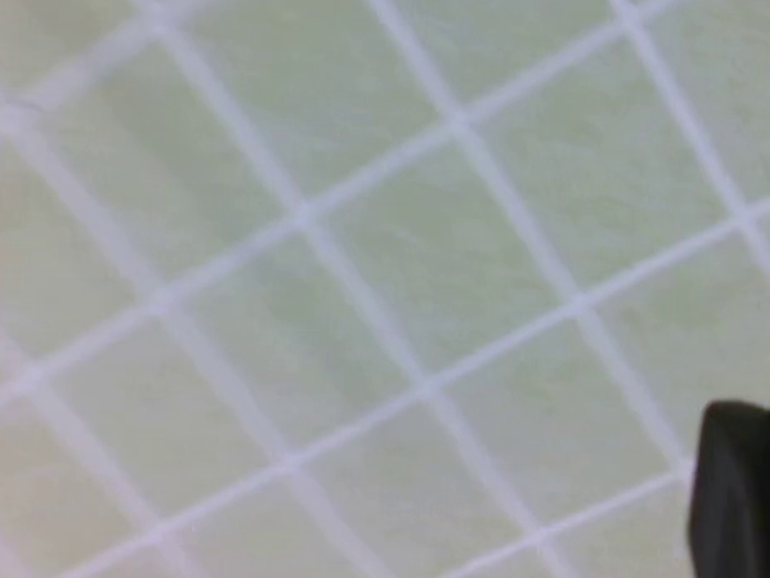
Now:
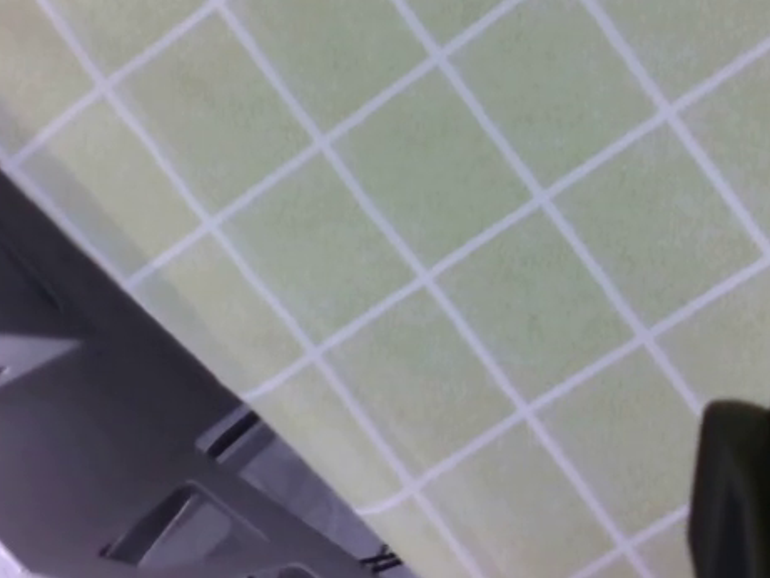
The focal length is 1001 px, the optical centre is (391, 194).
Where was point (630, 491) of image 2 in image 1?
out of view
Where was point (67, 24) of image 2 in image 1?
out of view
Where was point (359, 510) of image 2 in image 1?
out of view
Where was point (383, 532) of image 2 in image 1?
out of view
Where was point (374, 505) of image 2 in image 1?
out of view
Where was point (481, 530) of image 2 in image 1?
out of view
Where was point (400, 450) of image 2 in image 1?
out of view
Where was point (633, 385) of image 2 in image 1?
out of view
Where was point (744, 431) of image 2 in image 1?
on the gripper
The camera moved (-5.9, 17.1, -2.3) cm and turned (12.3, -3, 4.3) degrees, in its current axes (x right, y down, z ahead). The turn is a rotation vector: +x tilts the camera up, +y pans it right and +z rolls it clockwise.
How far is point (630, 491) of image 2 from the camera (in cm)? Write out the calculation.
Match in image 1: out of view, so can't triangulate
Estimated depth ≈ 27.5 cm
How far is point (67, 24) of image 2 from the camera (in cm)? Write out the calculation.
Match in image 1: out of view, so can't triangulate
Estimated depth ≈ 25.7 cm
